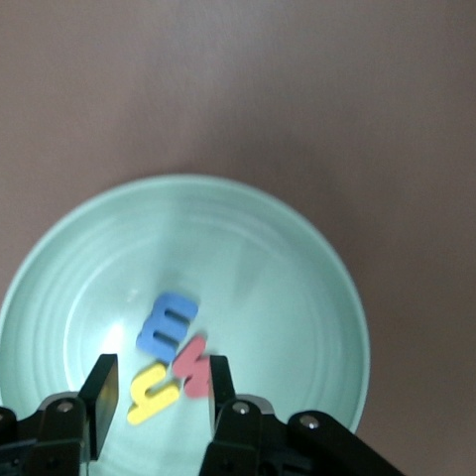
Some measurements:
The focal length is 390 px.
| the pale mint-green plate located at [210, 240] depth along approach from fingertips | 63 mm |
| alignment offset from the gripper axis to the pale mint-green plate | 24 mm to the right, 58 mm up |
